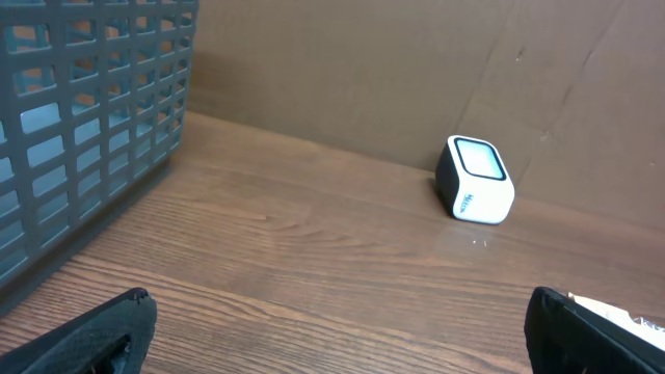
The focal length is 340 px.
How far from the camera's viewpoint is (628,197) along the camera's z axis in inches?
24.07

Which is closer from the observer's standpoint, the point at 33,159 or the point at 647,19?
the point at 33,159

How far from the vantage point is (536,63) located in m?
0.527

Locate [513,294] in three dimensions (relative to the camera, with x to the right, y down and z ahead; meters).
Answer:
(0.205, 0.121, 0.381)

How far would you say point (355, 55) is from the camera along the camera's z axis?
0.561m

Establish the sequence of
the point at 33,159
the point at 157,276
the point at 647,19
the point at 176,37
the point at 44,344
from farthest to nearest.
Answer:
1. the point at 647,19
2. the point at 176,37
3. the point at 157,276
4. the point at 33,159
5. the point at 44,344

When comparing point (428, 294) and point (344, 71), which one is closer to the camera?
point (428, 294)

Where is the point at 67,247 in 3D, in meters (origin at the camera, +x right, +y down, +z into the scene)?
(-0.220, 0.049, 0.276)

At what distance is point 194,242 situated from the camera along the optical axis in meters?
0.342

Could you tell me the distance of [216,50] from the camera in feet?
1.938

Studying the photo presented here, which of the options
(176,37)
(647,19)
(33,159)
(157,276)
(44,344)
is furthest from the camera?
(647,19)

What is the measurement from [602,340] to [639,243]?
0.683 meters

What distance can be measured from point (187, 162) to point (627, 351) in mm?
489

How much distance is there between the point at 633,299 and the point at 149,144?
0.605 m

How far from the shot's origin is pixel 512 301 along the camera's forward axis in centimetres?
37.1

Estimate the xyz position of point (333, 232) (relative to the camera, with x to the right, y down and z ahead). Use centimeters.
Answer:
(0.0, 5.3, 40.8)

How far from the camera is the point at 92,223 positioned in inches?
11.93

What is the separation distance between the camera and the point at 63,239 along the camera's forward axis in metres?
0.261

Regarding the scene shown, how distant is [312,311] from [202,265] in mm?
113

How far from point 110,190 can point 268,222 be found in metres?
0.161

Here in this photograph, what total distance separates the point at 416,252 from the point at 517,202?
303 millimetres

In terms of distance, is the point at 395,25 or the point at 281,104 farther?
the point at 281,104

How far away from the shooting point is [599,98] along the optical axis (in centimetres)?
53.9
